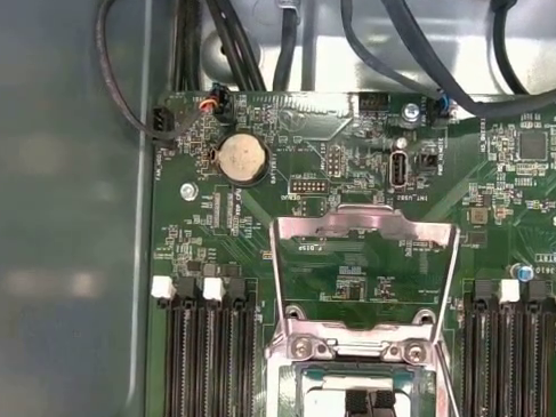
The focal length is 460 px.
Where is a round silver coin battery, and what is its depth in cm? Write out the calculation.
Position in the image: (240, 158)
Edge pixels: (224, 141), (259, 173)
Size in the image = √((259 - 224)² + (173 - 141)²) = 47 px
True size ≈ 2.1 cm
Depth = focal length · true size / size in the image = 460 · 2.1 / 47 = 20.6 cm
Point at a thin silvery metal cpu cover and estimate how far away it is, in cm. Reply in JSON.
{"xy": [364, 226], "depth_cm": 19.0}
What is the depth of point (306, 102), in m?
0.195
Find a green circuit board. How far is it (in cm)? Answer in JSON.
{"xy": [528, 183], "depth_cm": 19.1}
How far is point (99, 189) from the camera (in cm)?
16.2
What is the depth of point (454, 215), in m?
0.191
